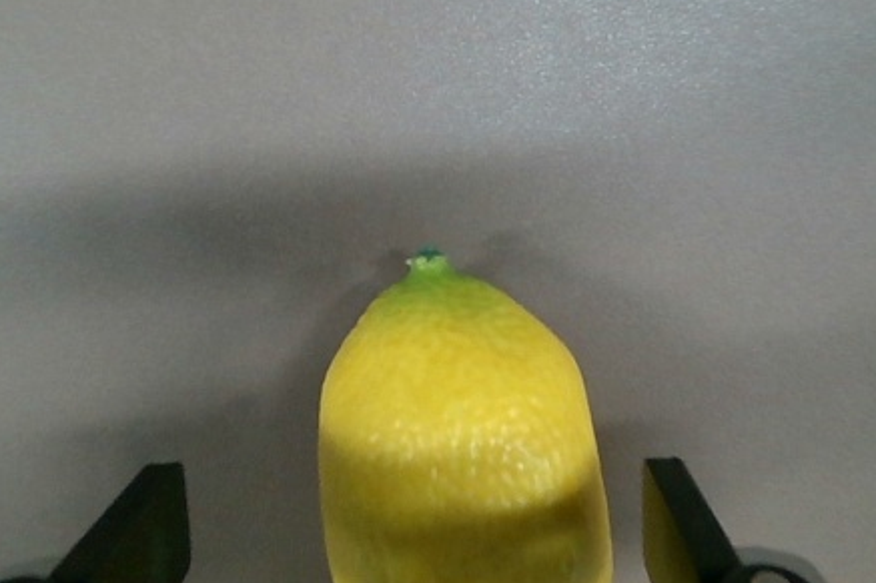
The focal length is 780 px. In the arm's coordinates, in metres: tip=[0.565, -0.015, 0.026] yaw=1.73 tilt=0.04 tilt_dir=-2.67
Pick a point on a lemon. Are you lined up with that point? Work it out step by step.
Lemon: at (466, 455)
Going straight down, the gripper lands at: (416, 471)
Gap right in the picture: about 0.011 m
Gap up in the picture: about 0.016 m
Picture right, in the arm's axes = (cos(yaw), sin(yaw)) = (cos(1.73), sin(1.73)) = (-0.159, 0.987)
Picture up, in the arm's axes = (-sin(yaw), cos(yaw)) = (-0.987, -0.159)
Move = gap right * picture right + gap up * picture up = 0.011 * (-0.159, 0.987) + 0.016 * (-0.987, -0.159) = (-0.018, 0.008) m
Goal = tip + move = (0.565, -0.015) + (-0.018, 0.008) = (0.547, -0.007) m
Length of the move = sqrt((-0.018)^2 + 0.008^2) = 0.01970 m
Lined up (within 0.02 m)? 0.01970 < 0.02, so yes
